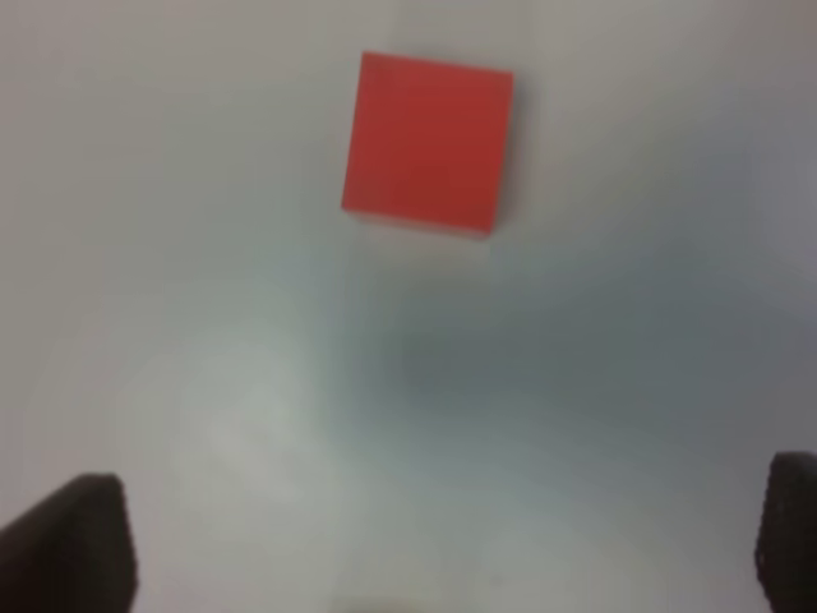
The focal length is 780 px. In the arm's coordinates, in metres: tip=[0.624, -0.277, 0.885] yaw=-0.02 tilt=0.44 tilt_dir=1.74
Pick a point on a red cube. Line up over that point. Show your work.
Red cube: pixel (428, 142)
Where the gripper would land: (439, 420)
Gap right in the picture ~ -0.002 m
Gap up in the picture ~ 0.073 m
Picture right, in the arm's axes = (cos(yaw), sin(yaw)) = (cos(-0.02), sin(-0.02)) = (1.000, -0.020)
Picture up, in the arm's axes = (-sin(yaw), cos(yaw)) = (0.020, 1.000)
Move = gap right * picture right + gap up * picture up = -0.002 * (1.000, -0.020) + 0.073 * (0.020, 1.000) = (-0.001, 0.073) m
Target = tip + move = (0.624, -0.277) + (-0.001, 0.073) = (0.623, -0.204) m
Distance to move = sqrt((-0.001)**2 + 0.073**2) = 0.073 m
Lined up to begin with (within 0.02 m)? 0.073 >= 0.02, so no
